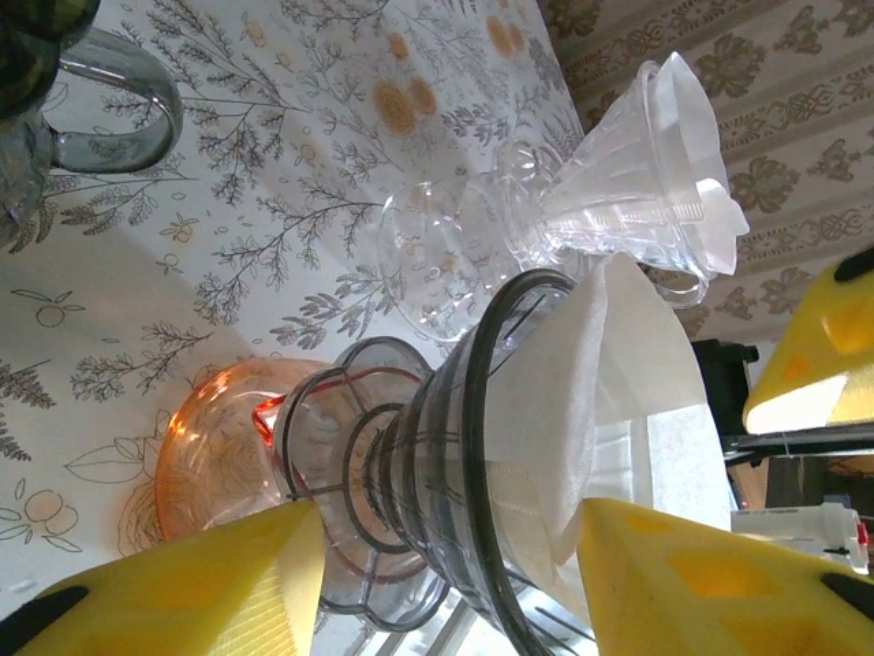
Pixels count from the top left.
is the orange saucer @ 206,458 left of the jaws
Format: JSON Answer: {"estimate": true}
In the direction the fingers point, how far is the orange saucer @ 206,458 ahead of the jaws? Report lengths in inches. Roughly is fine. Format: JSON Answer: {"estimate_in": 4}
